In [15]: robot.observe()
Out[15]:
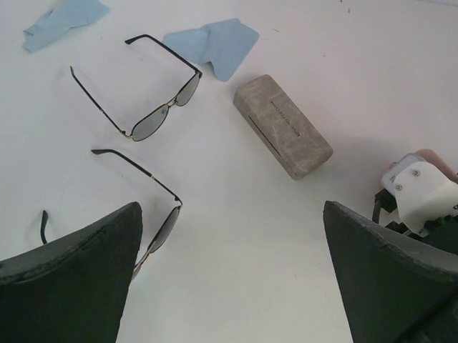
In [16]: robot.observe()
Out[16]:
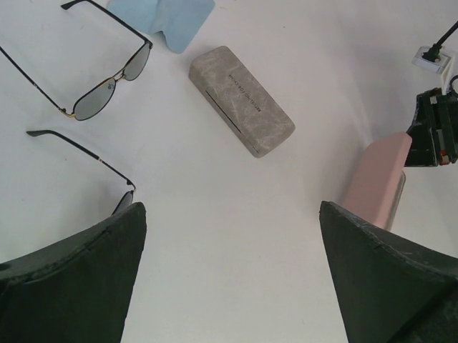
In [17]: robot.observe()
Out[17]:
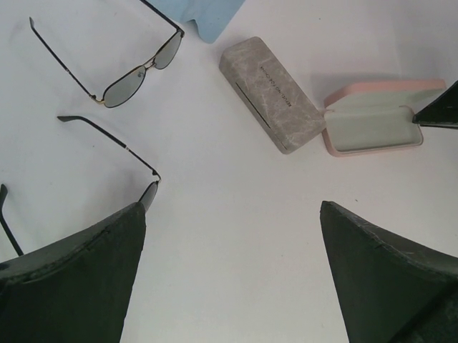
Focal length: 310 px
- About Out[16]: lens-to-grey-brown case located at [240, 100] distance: 410 mm.
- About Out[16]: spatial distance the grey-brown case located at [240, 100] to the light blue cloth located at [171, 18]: 181 mm.
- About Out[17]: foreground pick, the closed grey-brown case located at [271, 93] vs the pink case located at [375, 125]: The closed grey-brown case.
